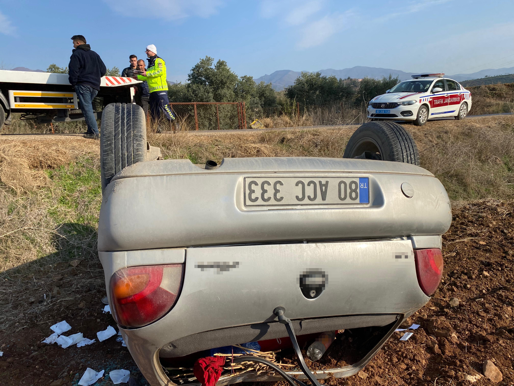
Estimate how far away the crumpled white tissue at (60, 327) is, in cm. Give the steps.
Endpoints: (50, 327), (71, 327)
Physical size ≈ 17.5 cm
Apparent size = 71 − 50 = 21 px
Focal length ≈ 340 px
Depth = focal length × physical size / apparent size = 340 × 17.5 / 21 = 283.3 cm
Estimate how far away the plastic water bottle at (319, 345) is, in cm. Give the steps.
Endpoints: (334, 330), (312, 360)
Physical size ≈ 20.0 cm
Apparent size = √((334 − 312)² + (360 − 330)²) = 37 px
Depth = focal length × physical size / apparent size = 340 × 20.0 / 37 = 183.8 cm
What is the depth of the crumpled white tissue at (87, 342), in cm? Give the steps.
Endpoints: (76, 344), (94, 339)
Physical size ≈ 14.4 cm
Apparent size = √((94 − 76)² + (344 − 339)²) = 19 px
Depth = focal length × physical size / apparent size = 340 × 14.4 / 19 = 257.7 cm
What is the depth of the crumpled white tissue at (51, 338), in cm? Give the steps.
Endpoints: (42, 342), (57, 333)
Physical size ≈ 13.3 cm
Apparent size = √((57 − 42)² + (342 − 333)²) = 17 px
Depth = focal length × physical size / apparent size = 340 × 13.3 / 17 = 266.0 cm
